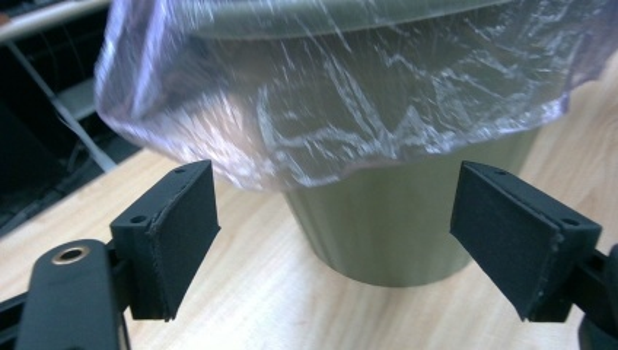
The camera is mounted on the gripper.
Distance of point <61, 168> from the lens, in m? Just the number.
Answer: 1.474
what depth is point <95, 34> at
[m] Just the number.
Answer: 1.679
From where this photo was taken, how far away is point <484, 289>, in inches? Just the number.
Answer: 8.4
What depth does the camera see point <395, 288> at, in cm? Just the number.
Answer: 22.6
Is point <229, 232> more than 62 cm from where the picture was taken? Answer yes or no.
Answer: no
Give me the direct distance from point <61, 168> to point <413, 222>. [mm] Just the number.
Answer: 1784
